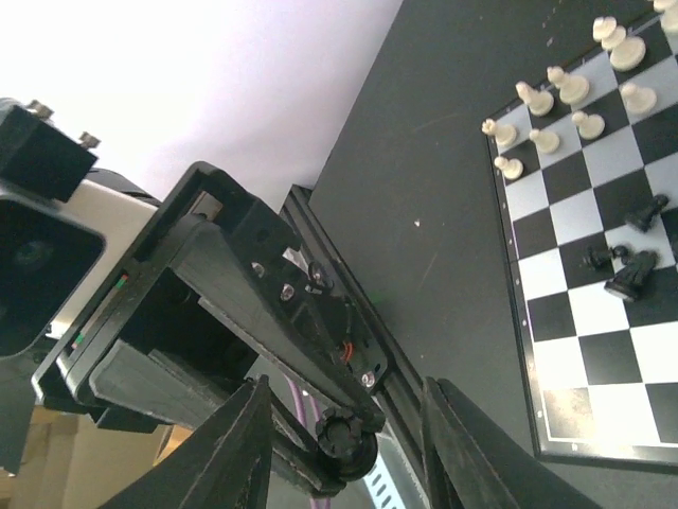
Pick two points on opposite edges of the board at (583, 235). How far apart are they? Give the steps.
True span ≈ 28.0 cm
Opposite edges: (583, 56), (583, 461)
Span in the image = 461 - 56 = 405 px
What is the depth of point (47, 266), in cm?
11.5
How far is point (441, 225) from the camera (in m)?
0.413
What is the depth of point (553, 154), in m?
0.310
